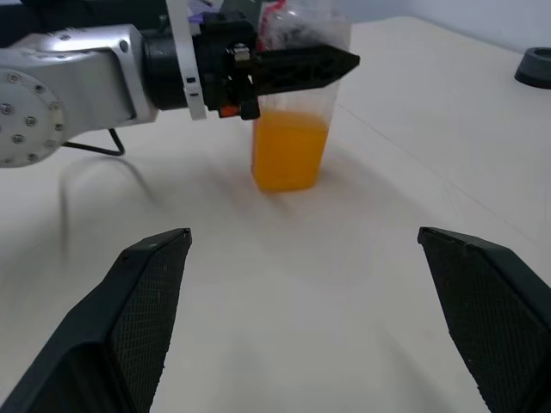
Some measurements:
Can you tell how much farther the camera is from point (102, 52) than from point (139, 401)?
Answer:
0.127 meters.
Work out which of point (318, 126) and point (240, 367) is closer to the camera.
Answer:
Point (240, 367).
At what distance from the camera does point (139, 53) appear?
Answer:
0.207 meters.
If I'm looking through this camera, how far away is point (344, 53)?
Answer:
0.224 meters.
